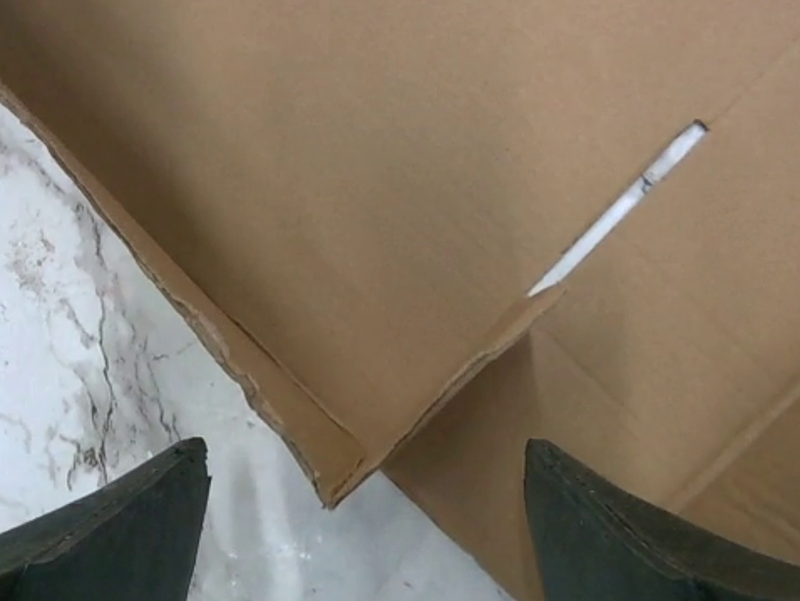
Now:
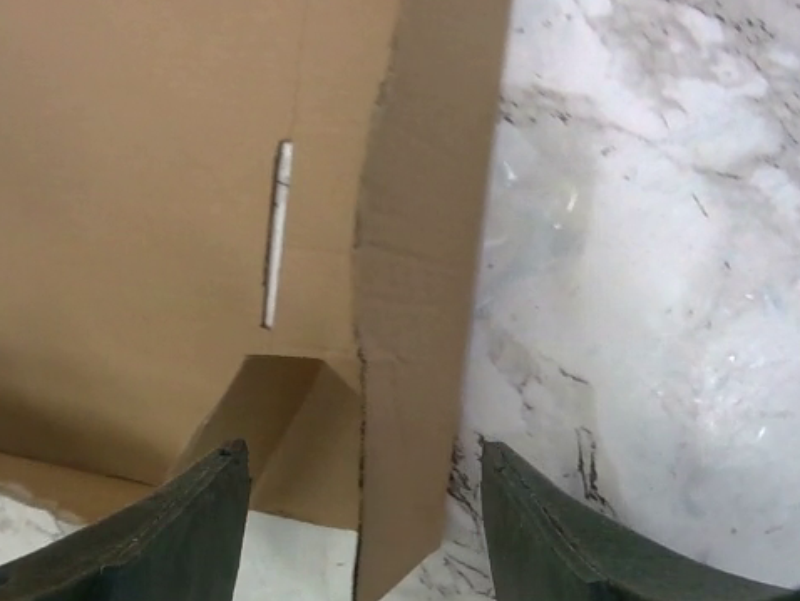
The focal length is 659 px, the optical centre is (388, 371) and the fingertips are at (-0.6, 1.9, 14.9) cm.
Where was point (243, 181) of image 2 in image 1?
[617, 133]
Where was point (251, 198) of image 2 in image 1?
[611, 158]
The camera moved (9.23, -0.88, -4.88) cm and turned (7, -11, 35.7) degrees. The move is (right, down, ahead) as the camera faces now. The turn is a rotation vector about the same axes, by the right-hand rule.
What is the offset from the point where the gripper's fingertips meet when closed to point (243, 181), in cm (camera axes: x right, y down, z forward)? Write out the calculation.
Same point in image 1: (617, 133)
Lens distortion: small
With the camera's turn undone = (617, 133) rotated by (-7, 11, -35.7) degrees = (579, 77)
Shift in x = 579 - 243 = 336 px
Pixels from centre = 579 - 388 = 191 px
Depth = (focal length * move right - pixels from centre * move ahead) / shift = (659 * 9.23 - 191 * (-4.88)) / 336 = (6082.57 - (-932.08)) / 336 = 7014.65 / 336 = 20.9 cm
Right of the camera = (x - centre x) * depth / focal length = (243 - 388) * 20.9 / 659 = -4.6 cm
Down from the camera = (y - centre y) * depth / focal length = (181 - 371) * 20.9 / 659 = -6.0 cm
From the fingertips = (right, down, depth) - fingertips = (-4.6, -6.0, 20.9) - (-0.6, 1.9, 14.9) = (-4.0, -7.9, 6.0) cm
Is that point where the fingertips would close? no
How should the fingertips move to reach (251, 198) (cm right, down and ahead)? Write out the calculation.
Same point in image 1: (611, 158)
Lens distortion: small
With the camera's turn undone = (611, 158) rotated by (-7, 11, -35.7) degrees = (590, 100)
Shift in x = 590 - 251 = 339 px
Pixels from centre = 590 - 388 = 202 px
Depth = (focal length * move right - pixels from centre * move ahead) / shift = (659 * 9.23 - 202 * (-4.88)) / 339 = (6082.57 - (-985.76)) / 339 = 7068.33 / 339 = 20.9 cm
Right of the camera = (x - centre x) * depth / focal length = (251 - 388) * 20.9 / 659 = -4.3 cm
Down from the camera = (y - centre y) * depth / focal length = (198 - 371) * 20.9 / 659 = -5.5 cm
From the fingertips = (right, down, depth) - fingertips = (-4.3, -5.5, 20.9) - (-0.6, 1.9, 14.9) = (-3.7, -7.4, 6.0) cm
Is that point where the fingertips would close? no
